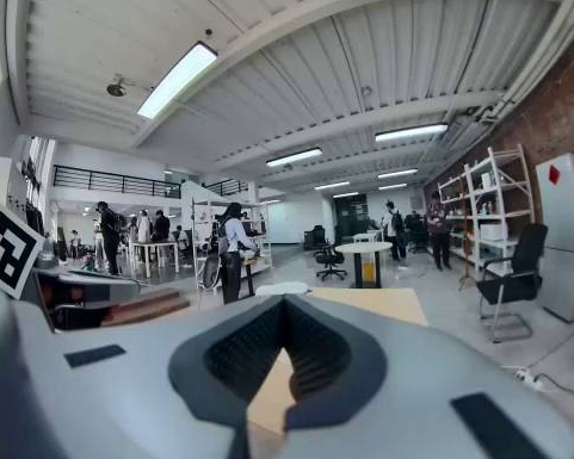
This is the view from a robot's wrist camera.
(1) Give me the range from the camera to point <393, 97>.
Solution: roughly 193.2 centimeters
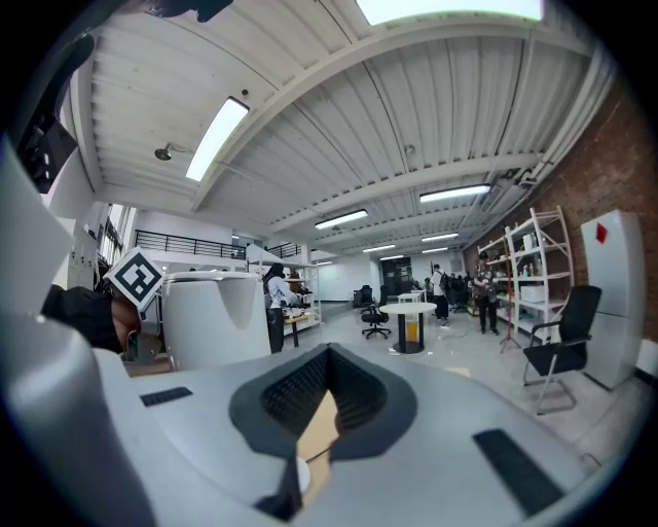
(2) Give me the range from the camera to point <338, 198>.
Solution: roughly 282.0 centimeters
